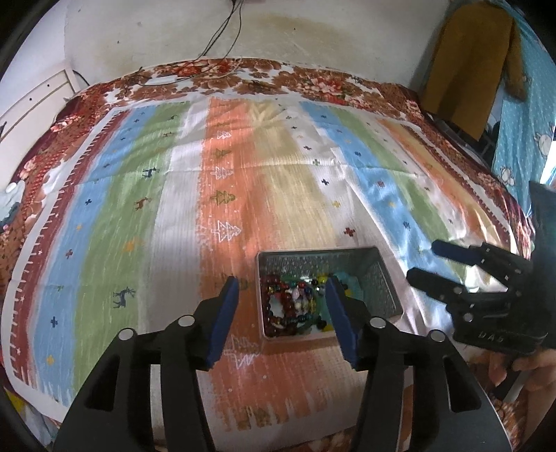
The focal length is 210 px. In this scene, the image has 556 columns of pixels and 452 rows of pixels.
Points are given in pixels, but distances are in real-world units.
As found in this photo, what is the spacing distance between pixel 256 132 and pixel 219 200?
0.249 meters

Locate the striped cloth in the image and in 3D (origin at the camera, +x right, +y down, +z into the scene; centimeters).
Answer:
(244, 174), at (-6.9, -10.1, 37.9)

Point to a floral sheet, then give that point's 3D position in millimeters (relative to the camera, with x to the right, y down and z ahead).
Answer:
[278, 75], at (-13, -684, 774)

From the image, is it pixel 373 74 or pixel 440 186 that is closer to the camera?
pixel 440 186

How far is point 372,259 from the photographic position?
0.237 m

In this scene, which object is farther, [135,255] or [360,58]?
[360,58]

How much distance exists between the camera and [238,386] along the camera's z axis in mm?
170

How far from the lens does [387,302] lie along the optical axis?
0.202 metres

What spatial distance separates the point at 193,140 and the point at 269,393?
483mm

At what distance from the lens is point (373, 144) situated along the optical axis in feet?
1.863

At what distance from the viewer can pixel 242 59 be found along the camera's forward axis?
77.0 centimetres

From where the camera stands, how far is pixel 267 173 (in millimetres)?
390

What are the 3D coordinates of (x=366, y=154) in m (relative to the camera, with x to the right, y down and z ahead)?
(0.221, -0.196, 0.506)

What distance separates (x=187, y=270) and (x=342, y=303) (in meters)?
0.211

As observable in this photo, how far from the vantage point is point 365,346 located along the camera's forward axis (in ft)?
0.219

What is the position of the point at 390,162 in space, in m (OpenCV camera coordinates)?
(0.300, -0.184, 0.517)

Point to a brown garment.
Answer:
(469, 58)

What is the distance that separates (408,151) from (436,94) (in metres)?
0.681

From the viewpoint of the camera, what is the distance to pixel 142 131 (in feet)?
1.417

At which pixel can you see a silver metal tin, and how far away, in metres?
(377,279), 0.228 metres

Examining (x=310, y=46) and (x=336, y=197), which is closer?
(x=336, y=197)
